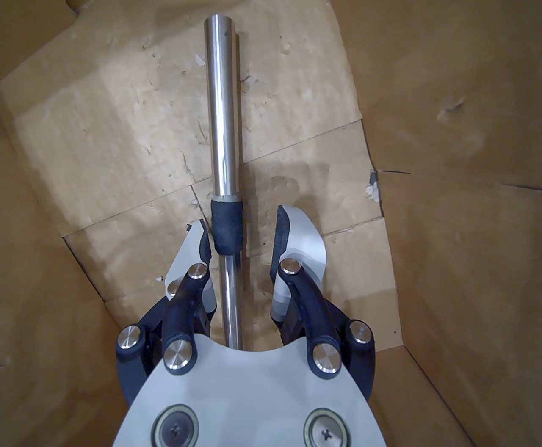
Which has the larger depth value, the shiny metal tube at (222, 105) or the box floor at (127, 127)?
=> box floor
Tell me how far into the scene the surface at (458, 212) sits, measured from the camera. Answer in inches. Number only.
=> 2.7
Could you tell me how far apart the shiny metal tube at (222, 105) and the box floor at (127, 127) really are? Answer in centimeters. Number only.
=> 6.4
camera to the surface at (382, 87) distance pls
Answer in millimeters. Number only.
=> 87
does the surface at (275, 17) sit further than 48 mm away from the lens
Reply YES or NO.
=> YES.
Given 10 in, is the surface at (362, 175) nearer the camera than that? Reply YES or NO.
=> YES.
